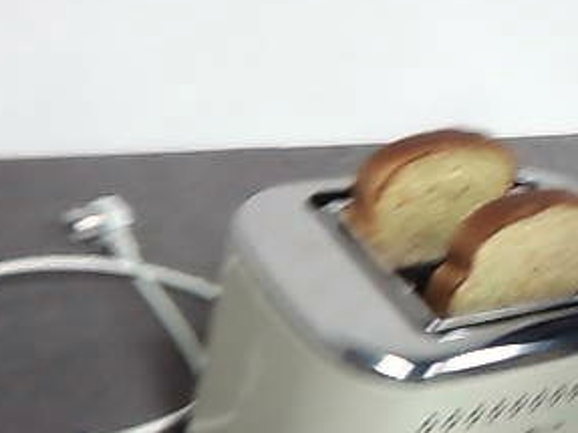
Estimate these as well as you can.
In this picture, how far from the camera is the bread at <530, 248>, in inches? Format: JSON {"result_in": 16.8}
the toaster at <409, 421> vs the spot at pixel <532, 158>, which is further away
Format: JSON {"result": "spot at pixel <532, 158>"}
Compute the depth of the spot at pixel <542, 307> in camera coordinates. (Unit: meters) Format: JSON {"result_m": 0.430}
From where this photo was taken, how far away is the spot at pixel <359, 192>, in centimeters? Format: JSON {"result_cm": 45.7}
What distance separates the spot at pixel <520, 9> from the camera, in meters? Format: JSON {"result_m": 0.981}
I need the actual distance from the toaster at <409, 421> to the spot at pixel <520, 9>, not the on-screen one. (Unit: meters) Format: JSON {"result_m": 0.697}
